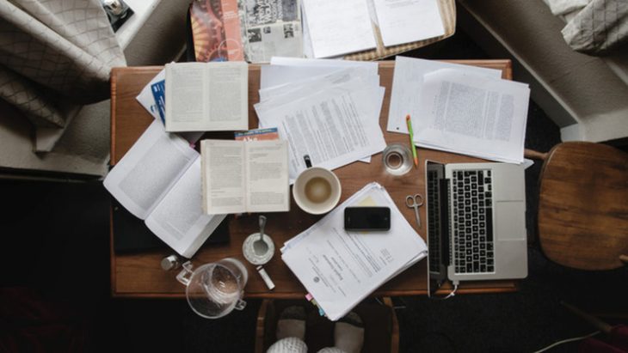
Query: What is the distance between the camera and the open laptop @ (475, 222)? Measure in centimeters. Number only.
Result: 132.0
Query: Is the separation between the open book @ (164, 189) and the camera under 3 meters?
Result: yes
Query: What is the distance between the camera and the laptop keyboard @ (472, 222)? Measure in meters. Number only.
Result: 1.320
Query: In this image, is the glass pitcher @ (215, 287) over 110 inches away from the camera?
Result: no
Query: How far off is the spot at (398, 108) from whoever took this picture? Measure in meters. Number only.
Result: 1.323
